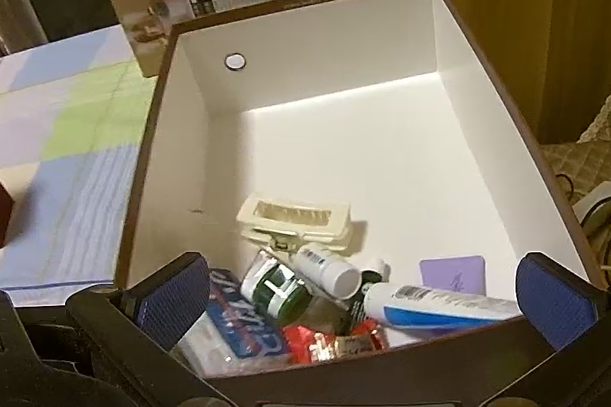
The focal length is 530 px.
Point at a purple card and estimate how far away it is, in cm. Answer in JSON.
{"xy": [455, 271], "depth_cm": 37.4}
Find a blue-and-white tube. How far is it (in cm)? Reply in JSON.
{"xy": [441, 308], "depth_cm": 28.7}
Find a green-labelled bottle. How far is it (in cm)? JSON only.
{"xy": [278, 290], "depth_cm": 29.9}
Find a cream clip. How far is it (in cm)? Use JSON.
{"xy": [300, 220], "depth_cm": 40.0}
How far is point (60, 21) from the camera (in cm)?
188.5
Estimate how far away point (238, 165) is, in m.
0.492
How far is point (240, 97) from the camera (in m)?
0.535
